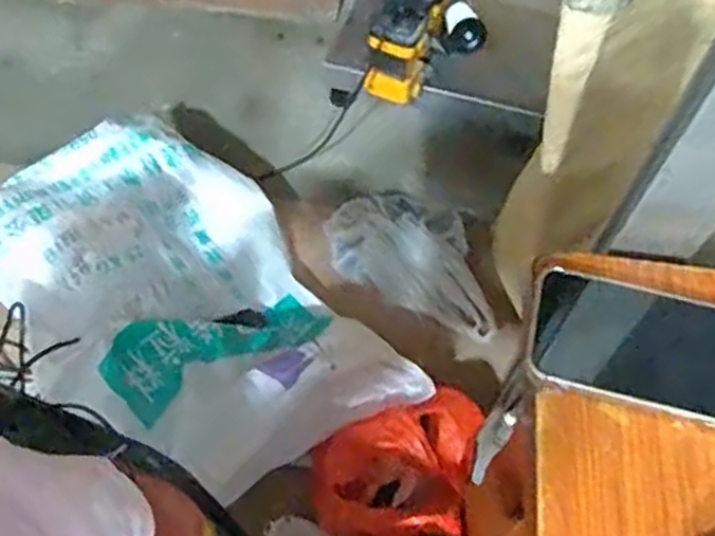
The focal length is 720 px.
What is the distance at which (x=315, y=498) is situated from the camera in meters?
0.93

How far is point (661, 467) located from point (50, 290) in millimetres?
796

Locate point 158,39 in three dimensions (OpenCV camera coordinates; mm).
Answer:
(-397, -454, 1431)

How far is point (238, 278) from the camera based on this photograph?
110.6cm

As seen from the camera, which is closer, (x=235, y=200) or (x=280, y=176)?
(x=235, y=200)

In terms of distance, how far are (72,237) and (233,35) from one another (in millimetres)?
661

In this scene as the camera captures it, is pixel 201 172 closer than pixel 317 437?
No

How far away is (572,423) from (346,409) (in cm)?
54.2

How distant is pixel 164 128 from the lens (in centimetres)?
112.0

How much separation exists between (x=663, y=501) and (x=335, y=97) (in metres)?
1.08

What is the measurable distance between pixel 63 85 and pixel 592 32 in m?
1.12

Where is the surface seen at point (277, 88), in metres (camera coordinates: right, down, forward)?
(-0.158, -0.354, 1.423)

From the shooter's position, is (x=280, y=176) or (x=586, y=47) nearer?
(x=586, y=47)

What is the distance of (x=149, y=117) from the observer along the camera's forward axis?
112.0cm

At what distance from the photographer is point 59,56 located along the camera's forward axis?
1409 mm

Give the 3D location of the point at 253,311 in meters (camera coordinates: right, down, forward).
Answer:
(-0.155, 0.064, 1.065)

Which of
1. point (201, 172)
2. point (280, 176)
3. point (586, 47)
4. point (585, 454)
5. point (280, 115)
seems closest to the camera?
point (585, 454)

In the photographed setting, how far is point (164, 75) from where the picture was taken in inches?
55.72

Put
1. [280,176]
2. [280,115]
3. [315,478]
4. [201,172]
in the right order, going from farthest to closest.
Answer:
[280,115], [280,176], [201,172], [315,478]

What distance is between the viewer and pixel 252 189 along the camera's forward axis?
1149 millimetres

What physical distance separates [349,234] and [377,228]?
47 mm

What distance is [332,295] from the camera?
1.18m

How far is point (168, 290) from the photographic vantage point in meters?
1.03
